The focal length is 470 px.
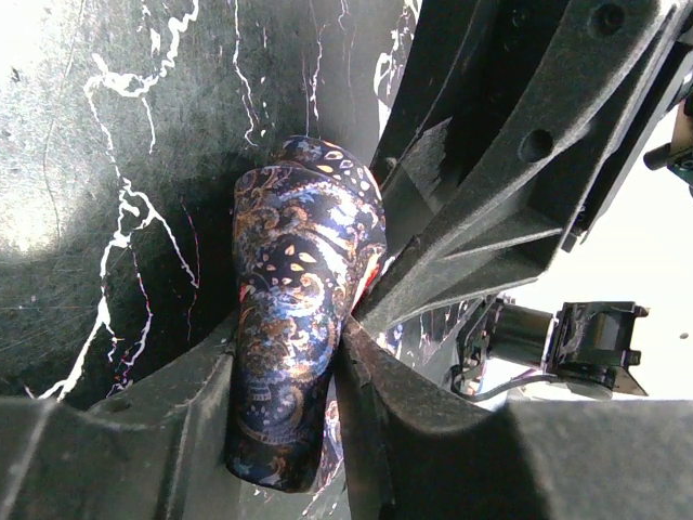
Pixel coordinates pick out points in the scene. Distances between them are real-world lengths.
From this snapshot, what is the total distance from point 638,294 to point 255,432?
759mm

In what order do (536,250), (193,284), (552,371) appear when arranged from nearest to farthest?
(193,284) → (536,250) → (552,371)

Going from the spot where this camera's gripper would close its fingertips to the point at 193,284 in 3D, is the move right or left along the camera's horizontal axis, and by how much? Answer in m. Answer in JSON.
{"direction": "left", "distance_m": 0.029}

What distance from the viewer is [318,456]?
0.113 m

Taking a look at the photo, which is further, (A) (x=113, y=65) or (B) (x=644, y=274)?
(B) (x=644, y=274)

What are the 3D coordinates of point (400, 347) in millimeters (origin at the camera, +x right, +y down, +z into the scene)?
(34, 57, 308)

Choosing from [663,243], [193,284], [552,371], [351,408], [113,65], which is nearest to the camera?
[351,408]

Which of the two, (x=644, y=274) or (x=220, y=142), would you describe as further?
(x=644, y=274)

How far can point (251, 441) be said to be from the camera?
4.04 inches

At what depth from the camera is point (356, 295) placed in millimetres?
131

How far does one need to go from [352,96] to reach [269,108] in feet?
0.188

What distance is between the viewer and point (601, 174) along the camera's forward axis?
159mm

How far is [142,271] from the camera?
12.2cm

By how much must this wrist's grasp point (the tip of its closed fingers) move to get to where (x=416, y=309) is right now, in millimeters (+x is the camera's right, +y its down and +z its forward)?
(40, -3, 10)

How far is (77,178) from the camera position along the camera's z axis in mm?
102

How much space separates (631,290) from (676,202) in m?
0.138

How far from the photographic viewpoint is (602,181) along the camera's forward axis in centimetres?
16.1

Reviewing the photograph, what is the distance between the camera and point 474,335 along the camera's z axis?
1.587ft

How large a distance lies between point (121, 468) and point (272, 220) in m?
0.080

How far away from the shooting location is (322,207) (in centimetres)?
11.8

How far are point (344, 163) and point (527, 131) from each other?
5.0cm

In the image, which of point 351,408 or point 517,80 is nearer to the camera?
point 351,408

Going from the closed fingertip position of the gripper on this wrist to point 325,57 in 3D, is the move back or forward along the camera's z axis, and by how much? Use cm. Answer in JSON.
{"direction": "forward", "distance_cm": 3.2}

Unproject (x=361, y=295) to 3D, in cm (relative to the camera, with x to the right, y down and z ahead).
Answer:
(0.4, 1.0, 14.0)

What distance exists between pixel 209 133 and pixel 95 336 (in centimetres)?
6.5

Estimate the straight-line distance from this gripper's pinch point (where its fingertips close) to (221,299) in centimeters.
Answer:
2.5

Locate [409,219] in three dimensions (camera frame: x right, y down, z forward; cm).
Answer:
(2.5, -1.6, 19.0)
